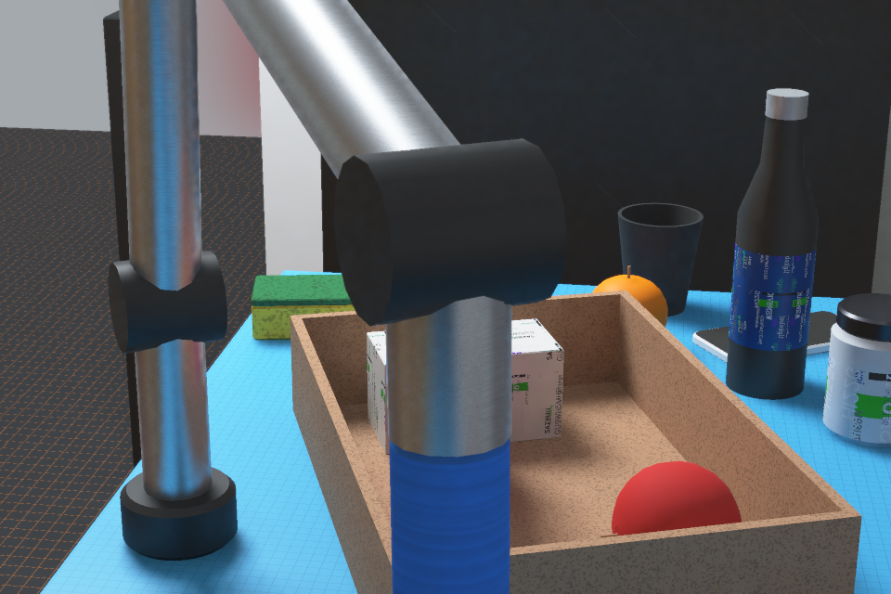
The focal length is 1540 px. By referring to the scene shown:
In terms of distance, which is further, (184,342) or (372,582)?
(184,342)

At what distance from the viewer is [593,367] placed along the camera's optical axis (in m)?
1.19

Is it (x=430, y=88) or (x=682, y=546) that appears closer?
(x=682, y=546)

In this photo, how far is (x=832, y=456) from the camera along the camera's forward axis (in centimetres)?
108.4

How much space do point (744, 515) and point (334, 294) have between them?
1.460 feet

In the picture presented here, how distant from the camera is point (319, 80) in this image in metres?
0.55

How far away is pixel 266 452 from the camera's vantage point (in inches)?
42.72

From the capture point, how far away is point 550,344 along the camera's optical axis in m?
1.09

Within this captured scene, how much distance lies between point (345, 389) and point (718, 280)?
0.61 m

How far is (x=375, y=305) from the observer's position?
48.4 cm

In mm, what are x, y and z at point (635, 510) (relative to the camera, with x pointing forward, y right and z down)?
(870, 107, 121)

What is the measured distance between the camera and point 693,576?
2.711ft

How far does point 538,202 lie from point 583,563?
1.212ft

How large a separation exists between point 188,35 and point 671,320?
0.63 m

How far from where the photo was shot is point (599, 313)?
118.0 cm

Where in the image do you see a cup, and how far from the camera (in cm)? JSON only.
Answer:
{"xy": [661, 247], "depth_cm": 131.9}

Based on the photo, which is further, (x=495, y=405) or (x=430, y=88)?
(x=430, y=88)

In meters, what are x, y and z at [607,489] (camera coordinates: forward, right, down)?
(1.027, 0.108, 0.128)
